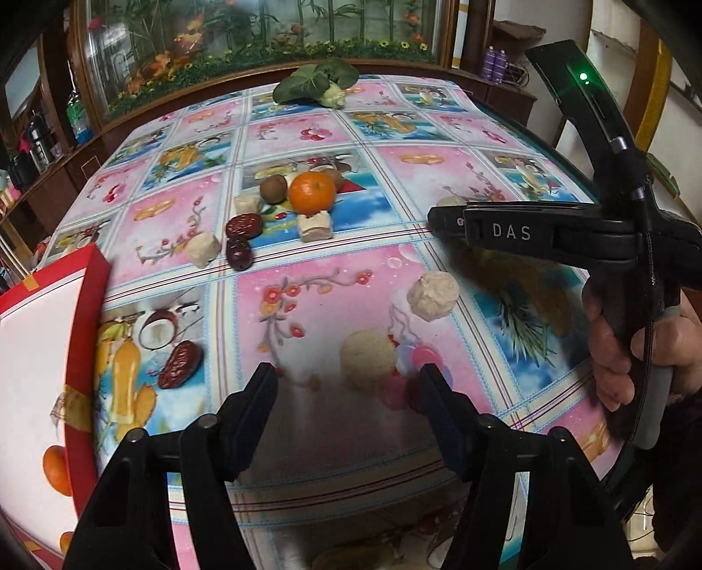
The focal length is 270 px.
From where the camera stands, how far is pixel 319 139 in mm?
275

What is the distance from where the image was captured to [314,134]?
285 mm

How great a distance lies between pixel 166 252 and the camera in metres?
0.18

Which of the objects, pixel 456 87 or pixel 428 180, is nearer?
pixel 428 180

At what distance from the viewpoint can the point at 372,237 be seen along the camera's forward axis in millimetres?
184

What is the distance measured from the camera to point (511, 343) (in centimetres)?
13.8

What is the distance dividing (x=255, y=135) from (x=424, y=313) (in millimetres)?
311

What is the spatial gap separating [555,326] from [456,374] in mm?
87

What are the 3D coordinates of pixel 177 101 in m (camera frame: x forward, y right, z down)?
(0.763, -0.739, -0.844)

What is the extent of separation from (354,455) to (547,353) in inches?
5.06

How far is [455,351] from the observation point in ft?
0.45

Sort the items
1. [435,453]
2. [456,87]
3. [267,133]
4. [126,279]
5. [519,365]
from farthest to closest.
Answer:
[456,87], [267,133], [126,279], [519,365], [435,453]

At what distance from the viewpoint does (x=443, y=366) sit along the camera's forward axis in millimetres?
132

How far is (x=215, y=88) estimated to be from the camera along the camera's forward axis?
0.79m

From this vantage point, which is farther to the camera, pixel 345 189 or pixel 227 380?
pixel 345 189

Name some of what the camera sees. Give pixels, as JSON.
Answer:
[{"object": "red tray", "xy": [84, 351]}]

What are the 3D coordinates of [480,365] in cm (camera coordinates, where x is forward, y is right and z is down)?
(13.1, 7.2, 3.7)

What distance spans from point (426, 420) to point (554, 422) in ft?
0.26
